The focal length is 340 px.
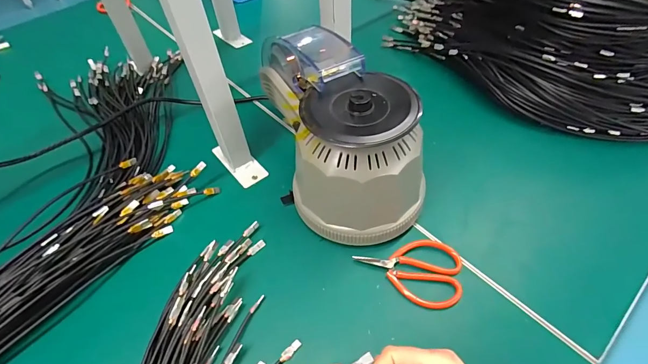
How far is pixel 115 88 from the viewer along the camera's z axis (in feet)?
2.033

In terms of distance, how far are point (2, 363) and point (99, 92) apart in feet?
1.438

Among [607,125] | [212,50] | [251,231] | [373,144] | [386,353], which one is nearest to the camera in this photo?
[386,353]

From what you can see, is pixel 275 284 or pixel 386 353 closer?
pixel 386 353

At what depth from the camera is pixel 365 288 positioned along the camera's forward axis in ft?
1.194

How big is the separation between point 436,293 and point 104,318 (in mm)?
385

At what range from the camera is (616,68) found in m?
0.471

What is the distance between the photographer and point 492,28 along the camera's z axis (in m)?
0.572

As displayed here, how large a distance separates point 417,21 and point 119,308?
67.7 cm

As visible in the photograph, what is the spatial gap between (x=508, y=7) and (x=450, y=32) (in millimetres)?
111

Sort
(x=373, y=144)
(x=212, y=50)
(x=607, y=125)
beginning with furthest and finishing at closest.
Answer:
(x=607, y=125), (x=212, y=50), (x=373, y=144)

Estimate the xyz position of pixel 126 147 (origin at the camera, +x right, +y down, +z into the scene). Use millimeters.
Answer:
(-286, -48, 506)

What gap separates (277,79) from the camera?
44.9cm

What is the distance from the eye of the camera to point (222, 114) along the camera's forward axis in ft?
1.352

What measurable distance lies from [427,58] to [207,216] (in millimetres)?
488

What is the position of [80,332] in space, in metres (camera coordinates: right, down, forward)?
(-0.278, 0.172, 0.394)

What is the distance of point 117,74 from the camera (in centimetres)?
64.9

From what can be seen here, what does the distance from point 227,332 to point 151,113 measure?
39.6cm

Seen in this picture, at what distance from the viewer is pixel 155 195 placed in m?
0.442

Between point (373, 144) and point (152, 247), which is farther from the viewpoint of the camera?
point (152, 247)

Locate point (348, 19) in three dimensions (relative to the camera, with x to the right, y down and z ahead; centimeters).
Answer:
(3.3, -21.4, 46.0)

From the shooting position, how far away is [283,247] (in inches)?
15.93
